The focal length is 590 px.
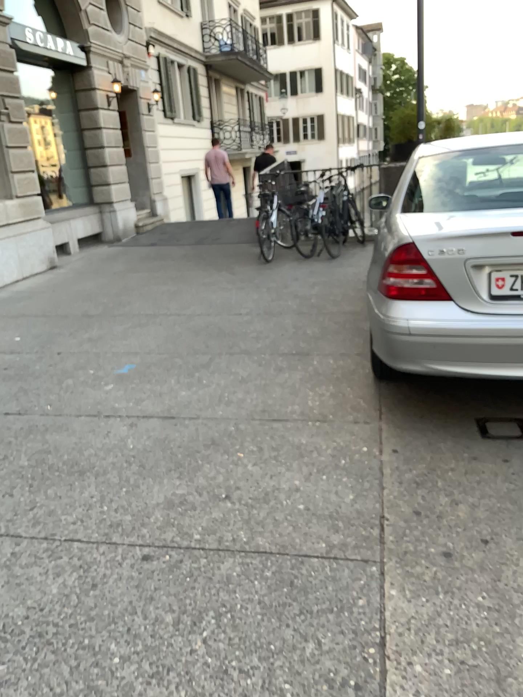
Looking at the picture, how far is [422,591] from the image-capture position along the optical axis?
6.35 feet

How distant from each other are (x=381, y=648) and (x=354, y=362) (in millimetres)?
2467

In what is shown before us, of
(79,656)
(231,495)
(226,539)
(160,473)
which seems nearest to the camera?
(79,656)

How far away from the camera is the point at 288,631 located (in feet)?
5.90

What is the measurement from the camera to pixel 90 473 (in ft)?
9.14

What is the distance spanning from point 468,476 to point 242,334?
8.20 ft

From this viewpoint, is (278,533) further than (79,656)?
Yes

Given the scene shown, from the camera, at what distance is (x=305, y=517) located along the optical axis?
7.75 ft

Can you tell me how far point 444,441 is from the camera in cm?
291

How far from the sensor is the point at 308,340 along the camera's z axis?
14.9 feet

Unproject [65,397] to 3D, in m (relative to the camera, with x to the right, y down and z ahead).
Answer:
(-1.25, 0.32, 3.72)

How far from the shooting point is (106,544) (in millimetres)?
2262

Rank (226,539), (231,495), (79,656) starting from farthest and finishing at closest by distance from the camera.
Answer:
(231,495) > (226,539) > (79,656)

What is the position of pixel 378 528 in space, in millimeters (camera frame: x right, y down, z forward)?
(448, 702, 2266)

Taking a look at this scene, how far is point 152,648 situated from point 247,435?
1.41 meters

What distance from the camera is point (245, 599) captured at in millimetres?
1943

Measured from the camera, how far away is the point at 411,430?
303cm

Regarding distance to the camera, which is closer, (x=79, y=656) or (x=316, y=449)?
(x=79, y=656)

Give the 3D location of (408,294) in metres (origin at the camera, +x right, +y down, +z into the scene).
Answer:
(0.69, -0.25, 2.79)

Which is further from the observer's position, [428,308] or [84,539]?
[428,308]

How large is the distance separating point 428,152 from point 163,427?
230 centimetres

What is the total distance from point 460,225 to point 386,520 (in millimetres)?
1315

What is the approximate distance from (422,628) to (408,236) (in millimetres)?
1690
